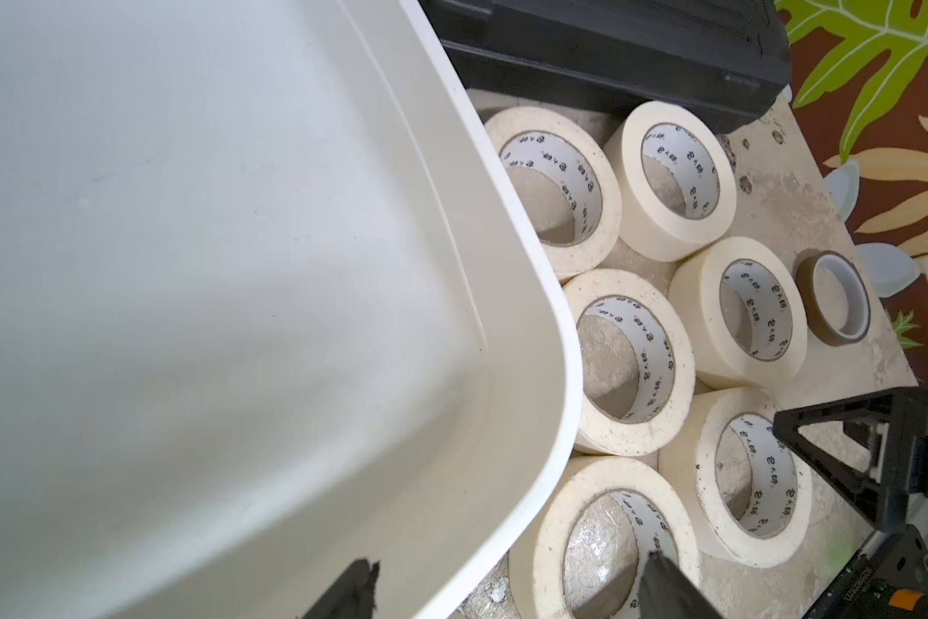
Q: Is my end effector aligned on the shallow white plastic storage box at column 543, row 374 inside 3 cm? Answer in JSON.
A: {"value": true}
